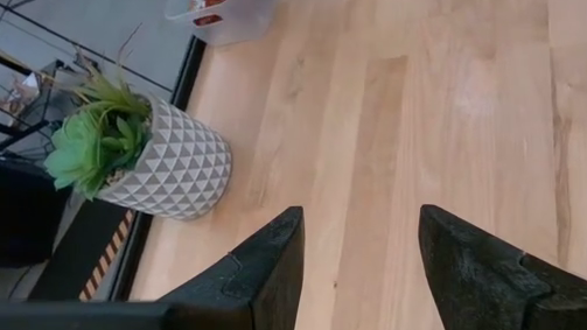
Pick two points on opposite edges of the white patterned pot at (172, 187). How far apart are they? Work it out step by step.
Physical size ≈ 12.1 cm
Edges: (150, 214), (195, 120)
Apparent size = √((195 - 150)² + (214 - 120)²) = 104 px
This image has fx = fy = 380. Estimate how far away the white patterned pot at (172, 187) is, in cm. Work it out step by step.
Depth = focal length × physical size / apparent size = 380 × 12.1 / 104 = 44.2 cm
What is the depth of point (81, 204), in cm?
215.2
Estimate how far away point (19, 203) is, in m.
2.026
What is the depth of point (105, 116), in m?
0.384
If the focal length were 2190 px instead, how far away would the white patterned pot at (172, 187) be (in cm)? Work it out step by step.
Depth = focal length × physical size / apparent size = 2190 × 12.1 / 104 = 254.8 cm
